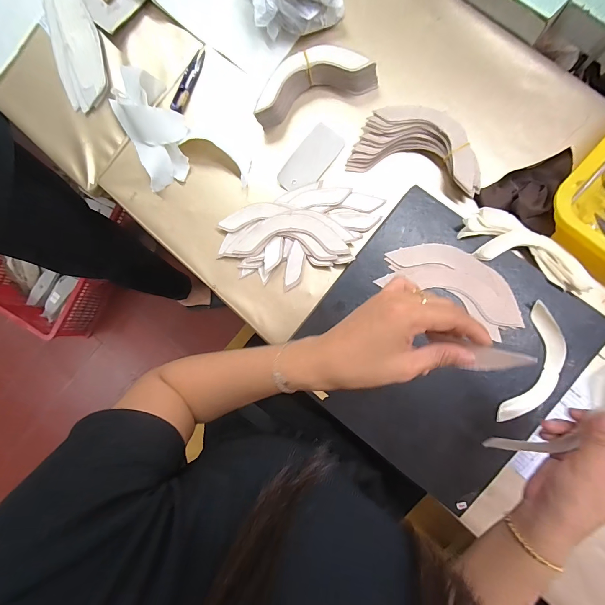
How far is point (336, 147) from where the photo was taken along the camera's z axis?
0.468 metres

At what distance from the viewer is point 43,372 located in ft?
4.142

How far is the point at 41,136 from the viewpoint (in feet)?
1.701

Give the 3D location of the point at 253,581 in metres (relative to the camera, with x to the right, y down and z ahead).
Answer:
(-0.027, 0.153, 0.161)

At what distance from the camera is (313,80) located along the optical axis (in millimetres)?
475

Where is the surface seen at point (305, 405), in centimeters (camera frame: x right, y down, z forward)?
(0.3, 16.4, 48.7)

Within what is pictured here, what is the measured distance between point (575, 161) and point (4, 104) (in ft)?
2.871

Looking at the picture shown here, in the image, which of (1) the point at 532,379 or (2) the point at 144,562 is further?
(1) the point at 532,379

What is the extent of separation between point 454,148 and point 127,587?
0.517m

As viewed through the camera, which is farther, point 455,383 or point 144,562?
point 455,383

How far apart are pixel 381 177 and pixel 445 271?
0.160m

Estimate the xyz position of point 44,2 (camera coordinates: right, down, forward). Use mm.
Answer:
(-421, -484, 525)

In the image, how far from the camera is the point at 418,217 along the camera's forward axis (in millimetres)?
429

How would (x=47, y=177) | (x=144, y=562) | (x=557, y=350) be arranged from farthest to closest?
(x=47, y=177) → (x=557, y=350) → (x=144, y=562)

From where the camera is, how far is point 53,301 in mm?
1146

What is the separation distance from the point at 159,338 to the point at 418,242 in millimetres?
1153

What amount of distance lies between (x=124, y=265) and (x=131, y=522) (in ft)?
2.743

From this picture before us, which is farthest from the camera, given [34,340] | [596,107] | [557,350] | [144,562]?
[34,340]

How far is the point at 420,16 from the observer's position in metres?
0.474

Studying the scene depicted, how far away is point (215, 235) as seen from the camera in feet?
1.583

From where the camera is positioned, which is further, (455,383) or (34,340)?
(34,340)

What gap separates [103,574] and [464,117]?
585 mm

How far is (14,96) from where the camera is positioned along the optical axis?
0.533 metres
